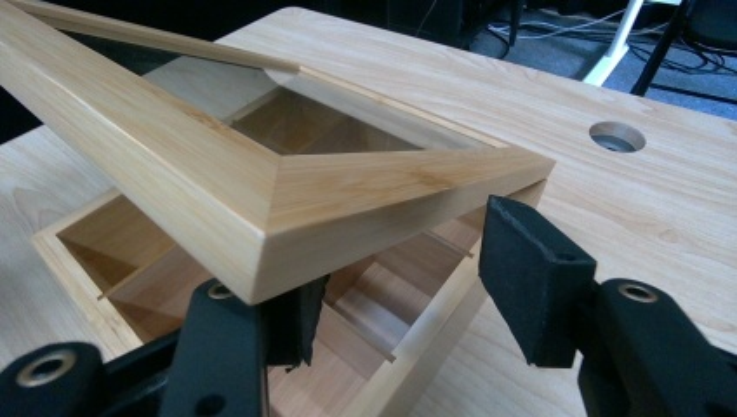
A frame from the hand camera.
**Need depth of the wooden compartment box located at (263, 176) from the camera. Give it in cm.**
9.0

